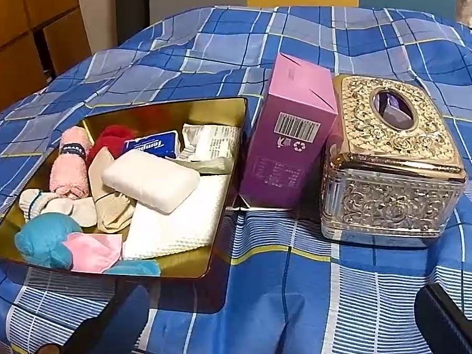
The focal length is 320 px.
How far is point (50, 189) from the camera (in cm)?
31.3
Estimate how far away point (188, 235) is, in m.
0.285
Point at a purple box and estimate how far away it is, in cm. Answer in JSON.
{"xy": [299, 111], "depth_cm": 24.9}
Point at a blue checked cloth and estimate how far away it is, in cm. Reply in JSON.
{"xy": [325, 308], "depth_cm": 22.6}
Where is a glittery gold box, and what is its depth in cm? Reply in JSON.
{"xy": [394, 174], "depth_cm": 23.1}
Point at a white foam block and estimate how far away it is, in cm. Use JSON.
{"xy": [154, 181], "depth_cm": 30.1}
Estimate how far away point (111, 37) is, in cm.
130.0
